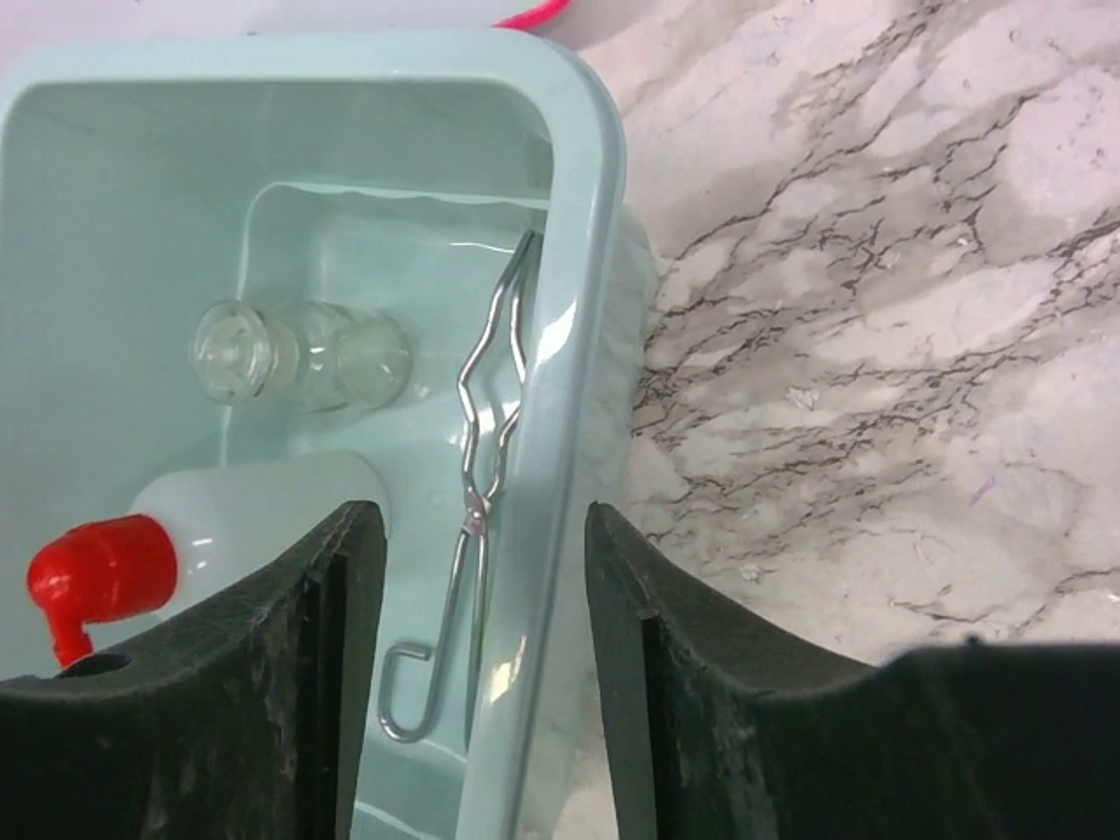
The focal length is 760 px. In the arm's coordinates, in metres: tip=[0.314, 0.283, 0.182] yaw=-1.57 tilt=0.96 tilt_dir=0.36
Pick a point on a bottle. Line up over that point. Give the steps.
Bottle: at (212, 520)
Spot straight below the gripper: (525, 510)
Gap right in the image ≈ -0.141 m
Gap up in the image ≈ -0.014 m
Image right, in the arm's axes = (cos(yaw), sin(yaw)) = (cos(-1.57), sin(-1.57)) = (0.001, -1.000)
Image up, in the arm's axes = (-sin(yaw), cos(yaw)) = (1.000, 0.001)
Move = gap right × image right + gap up × image up = -0.141 × (0.001, -1.000) + (-0.014) × (1.000, 0.001) = (-0.014, 0.141) m
New position = tip + move = (0.314, 0.283) + (-0.014, 0.141) = (0.300, 0.424) m
Length of the move = √((-0.014)² + 0.141²) = 0.142 m
Lined up to begin with (within 0.02 m)? 0.142 ≥ 0.02, so no
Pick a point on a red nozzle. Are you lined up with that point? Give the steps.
Red nozzle: at (104, 573)
Spot straight below the gripper: (525, 510)
Gap right in the image ≈ -0.146 m
Gap up in the image ≈ -0.026 m
Image right, in the arm's axes = (cos(yaw), sin(yaw)) = (cos(-1.57), sin(-1.57)) = (0.001, -1.000)
Image up, in the arm's axes = (-sin(yaw), cos(yaw)) = (1.000, 0.001)
Move = gap right × image right + gap up × image up = -0.146 × (0.001, -1.000) + (-0.026) × (1.000, 0.001) = (-0.026, 0.146) m
New position = tip + move = (0.314, 0.283) + (-0.026, 0.146) = (0.288, 0.429) m
Length of the move = √((-0.026)² + 0.146²) = 0.148 m
Lined up (within 0.02 m)? 0.148 ≥ 0.02, so no
